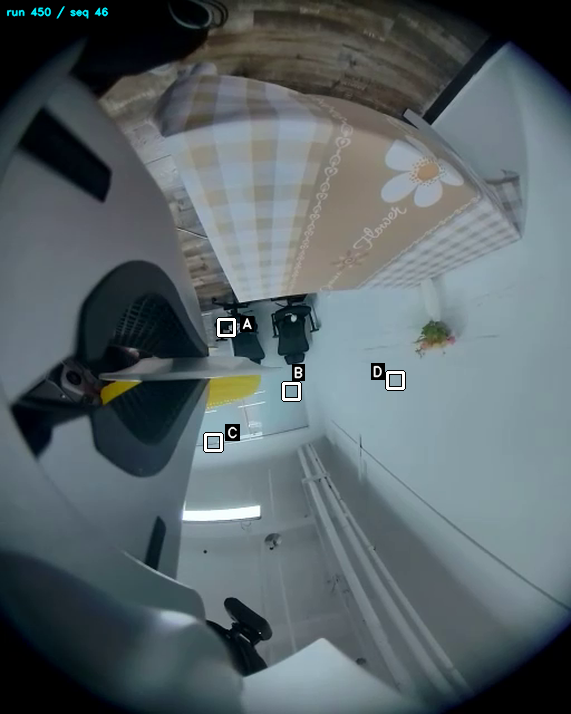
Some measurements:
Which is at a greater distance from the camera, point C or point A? point C
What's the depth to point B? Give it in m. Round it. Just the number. 2.9
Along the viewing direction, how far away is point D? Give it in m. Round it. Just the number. 1.0
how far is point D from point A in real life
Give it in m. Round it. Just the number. 2.1
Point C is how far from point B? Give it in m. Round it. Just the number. 1.7
